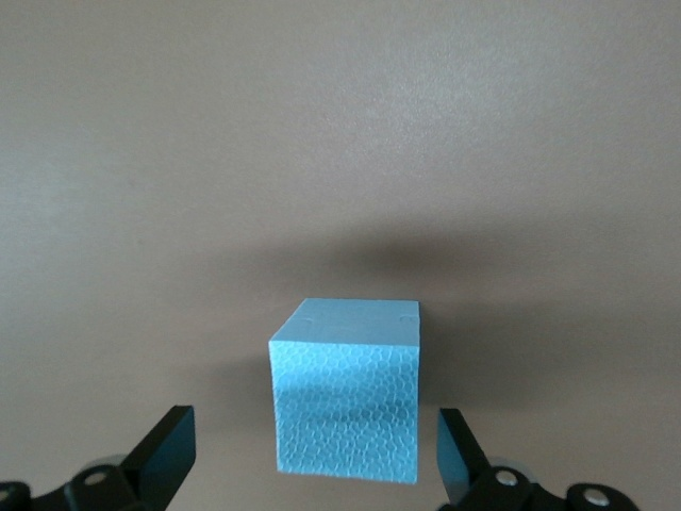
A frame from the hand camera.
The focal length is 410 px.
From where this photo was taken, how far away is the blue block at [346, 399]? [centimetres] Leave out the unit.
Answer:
16.0
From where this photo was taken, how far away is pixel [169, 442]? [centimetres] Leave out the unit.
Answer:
12.9
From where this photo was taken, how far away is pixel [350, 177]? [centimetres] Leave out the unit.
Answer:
19.9
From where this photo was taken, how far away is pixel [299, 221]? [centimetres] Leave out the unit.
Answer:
20.7
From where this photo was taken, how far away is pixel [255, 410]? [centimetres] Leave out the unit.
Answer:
23.3
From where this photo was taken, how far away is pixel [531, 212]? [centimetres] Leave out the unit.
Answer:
19.0
